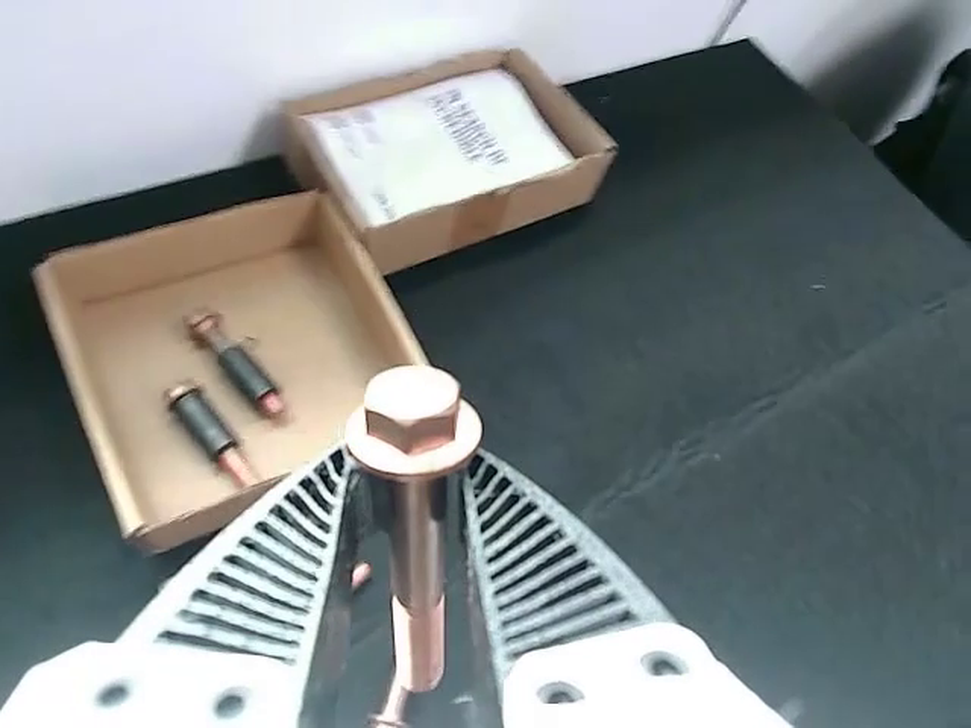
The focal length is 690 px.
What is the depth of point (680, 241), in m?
0.513
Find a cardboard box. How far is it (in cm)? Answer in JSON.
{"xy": [326, 357], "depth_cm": 39.2}
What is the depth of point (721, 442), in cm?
42.8
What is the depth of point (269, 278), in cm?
41.1
